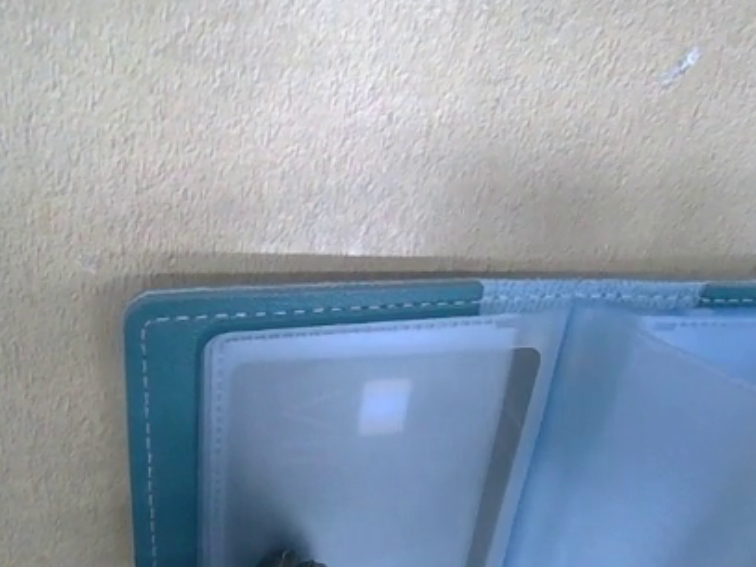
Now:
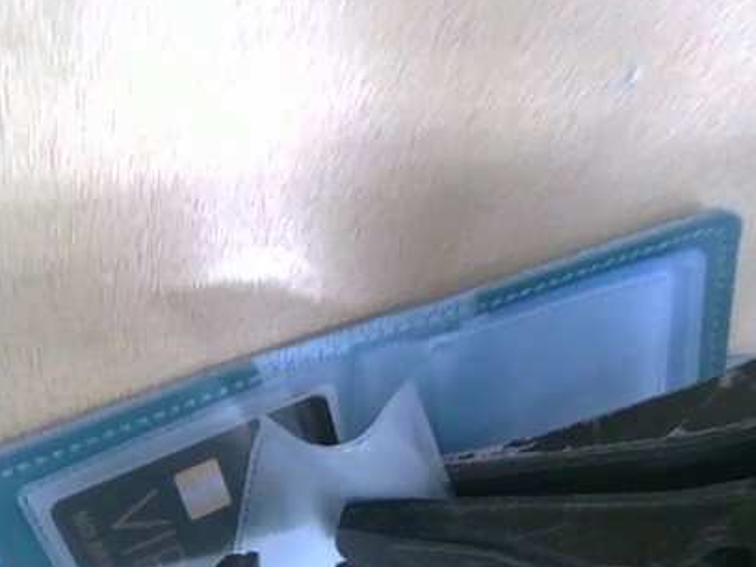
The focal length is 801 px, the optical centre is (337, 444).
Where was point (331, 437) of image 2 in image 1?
moved
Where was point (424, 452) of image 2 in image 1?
moved
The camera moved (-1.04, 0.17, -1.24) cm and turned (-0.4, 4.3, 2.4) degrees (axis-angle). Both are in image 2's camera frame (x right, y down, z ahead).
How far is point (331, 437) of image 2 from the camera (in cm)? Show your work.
Same point in image 1: it moved, so can't triangulate
Depth ≈ 15.2 cm
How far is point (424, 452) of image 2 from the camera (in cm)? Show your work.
Same point in image 1: it moved, so can't triangulate
Depth ≈ 15.2 cm
